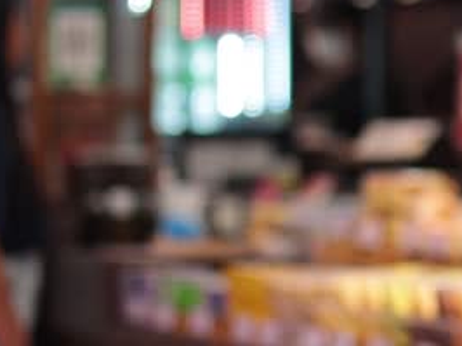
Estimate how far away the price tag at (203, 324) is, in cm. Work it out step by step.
Endpoints: (198, 307), (198, 337)
True size: about 8.2 cm
Apparent size = 337 - 307 = 30 px
Focal length: about 1690 px
Depth = focal length * true size / apparent size = 1690 * 8.2 / 30 = 461.9 cm
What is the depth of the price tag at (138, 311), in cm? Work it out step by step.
Endpoints: (121, 310), (151, 311)
True size: about 9.2 cm
Apparent size = sqrt((151 - 121)^2 + (311 - 310)^2) = 30 px
Depth = focal length * true size / apparent size = 1690 * 9.2 / 30 = 518.3 cm
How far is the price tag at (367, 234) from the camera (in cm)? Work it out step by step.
Endpoints: (369, 220), (369, 249)
True size: about 7.9 cm
Apparent size = 249 - 220 = 29 px
Depth = focal length * true size / apparent size = 1690 * 7.9 / 29 = 460.4 cm
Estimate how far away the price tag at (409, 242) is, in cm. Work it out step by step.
Endpoints: (410, 225), (410, 256)
True size: about 8.1 cm
Apparent size = 256 - 225 = 31 px
Depth = focal length * true size / apparent size = 1690 * 8.1 / 31 = 441.6 cm
